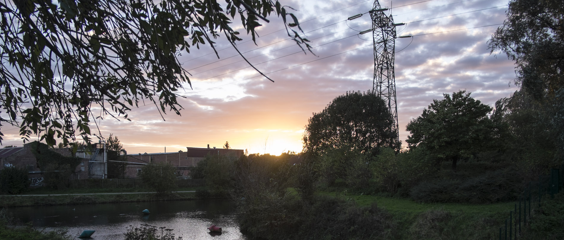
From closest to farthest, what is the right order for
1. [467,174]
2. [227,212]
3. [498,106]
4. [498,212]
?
[498,212]
[467,174]
[227,212]
[498,106]

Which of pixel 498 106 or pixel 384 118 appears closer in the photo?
pixel 384 118

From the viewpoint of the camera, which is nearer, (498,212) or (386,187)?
(498,212)

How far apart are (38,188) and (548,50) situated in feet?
162

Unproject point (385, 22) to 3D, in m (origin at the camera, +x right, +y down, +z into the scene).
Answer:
(9.32, -8.77, 31.69)

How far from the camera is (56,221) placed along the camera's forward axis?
2726 cm

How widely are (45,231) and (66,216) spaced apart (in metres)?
10.2

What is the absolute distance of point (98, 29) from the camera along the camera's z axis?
4937mm

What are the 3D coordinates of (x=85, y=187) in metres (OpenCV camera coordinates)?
(-24.86, 8.56, 44.73)

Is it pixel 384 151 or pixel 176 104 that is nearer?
pixel 176 104

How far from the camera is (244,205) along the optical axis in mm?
22702

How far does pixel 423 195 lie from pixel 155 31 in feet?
59.1

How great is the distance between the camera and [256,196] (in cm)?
2165

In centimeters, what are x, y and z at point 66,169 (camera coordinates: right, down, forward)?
(-2609, 596, 4286)

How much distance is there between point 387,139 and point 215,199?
23.1 meters

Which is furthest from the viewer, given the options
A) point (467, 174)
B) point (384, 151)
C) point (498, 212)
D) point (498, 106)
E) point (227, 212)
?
point (498, 106)

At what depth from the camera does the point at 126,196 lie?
42.6 metres

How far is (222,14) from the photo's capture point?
468cm

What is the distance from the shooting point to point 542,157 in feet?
57.3

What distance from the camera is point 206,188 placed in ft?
151

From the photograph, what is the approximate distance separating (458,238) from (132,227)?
567 inches

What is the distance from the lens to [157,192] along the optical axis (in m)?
43.9

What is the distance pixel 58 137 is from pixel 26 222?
26629 mm
